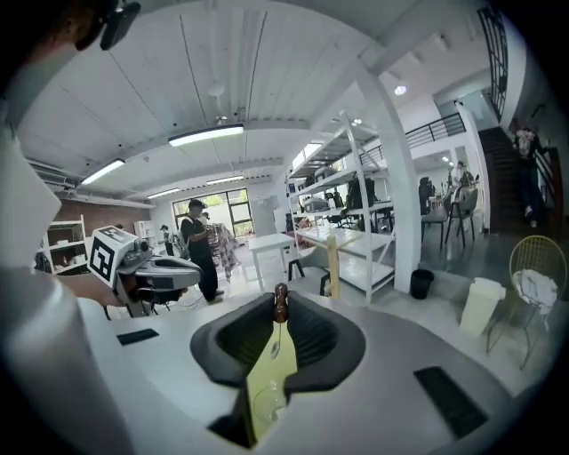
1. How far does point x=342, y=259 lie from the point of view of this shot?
2.120 m
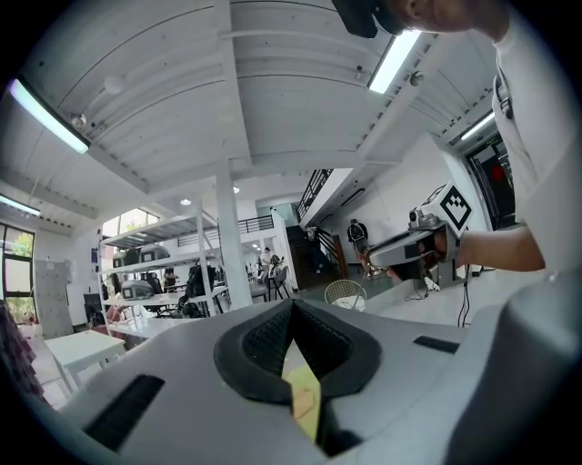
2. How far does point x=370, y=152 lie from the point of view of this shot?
2.127 m
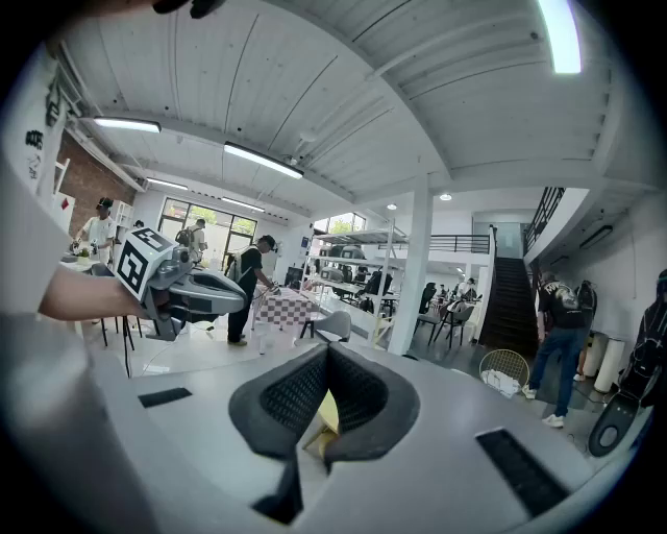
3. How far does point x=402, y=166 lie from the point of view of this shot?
1.964 m
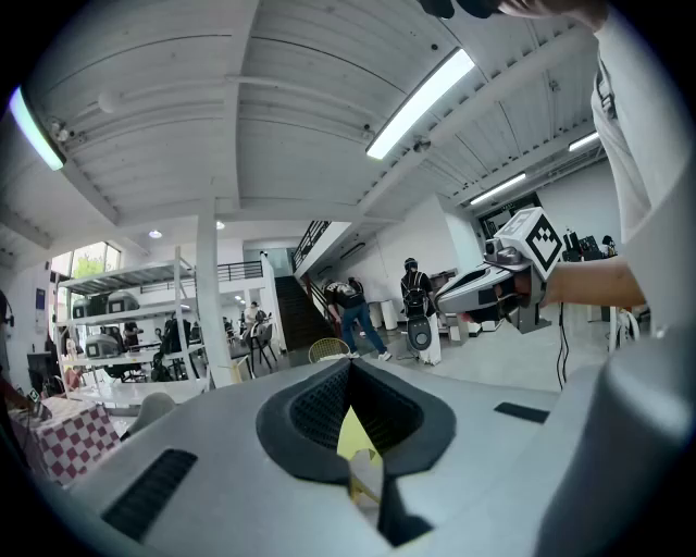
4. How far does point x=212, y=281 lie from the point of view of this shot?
1.591 m
